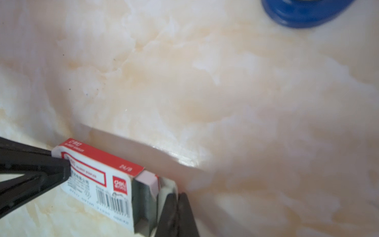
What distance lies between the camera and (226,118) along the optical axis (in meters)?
0.093

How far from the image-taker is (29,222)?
16.6 cm

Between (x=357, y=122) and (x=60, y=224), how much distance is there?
214 millimetres

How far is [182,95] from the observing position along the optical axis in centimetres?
9.9

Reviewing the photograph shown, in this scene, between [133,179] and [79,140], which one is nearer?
[133,179]

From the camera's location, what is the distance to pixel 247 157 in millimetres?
92

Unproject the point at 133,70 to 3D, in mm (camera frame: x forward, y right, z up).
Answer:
(108, -37, 30)

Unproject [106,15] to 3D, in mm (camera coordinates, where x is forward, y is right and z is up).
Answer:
(111, -58, 67)

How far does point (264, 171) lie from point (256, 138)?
0.61 inches

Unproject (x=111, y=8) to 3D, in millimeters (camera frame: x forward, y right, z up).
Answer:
(109, -53, 71)

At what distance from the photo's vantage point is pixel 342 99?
0.252 feet

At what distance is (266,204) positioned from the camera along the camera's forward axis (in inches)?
3.61

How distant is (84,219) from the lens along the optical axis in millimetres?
138

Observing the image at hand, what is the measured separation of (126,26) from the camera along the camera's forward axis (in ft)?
0.350

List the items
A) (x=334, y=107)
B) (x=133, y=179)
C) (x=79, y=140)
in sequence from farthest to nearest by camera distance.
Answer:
(x=79, y=140), (x=133, y=179), (x=334, y=107)

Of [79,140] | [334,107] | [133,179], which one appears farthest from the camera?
[79,140]

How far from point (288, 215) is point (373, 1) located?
91 millimetres

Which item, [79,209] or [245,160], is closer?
[245,160]

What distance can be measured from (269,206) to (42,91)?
187mm

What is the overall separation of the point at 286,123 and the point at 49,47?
0.180 metres

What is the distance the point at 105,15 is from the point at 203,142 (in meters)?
0.103

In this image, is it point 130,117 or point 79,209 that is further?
point 79,209

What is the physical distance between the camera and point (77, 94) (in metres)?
0.127
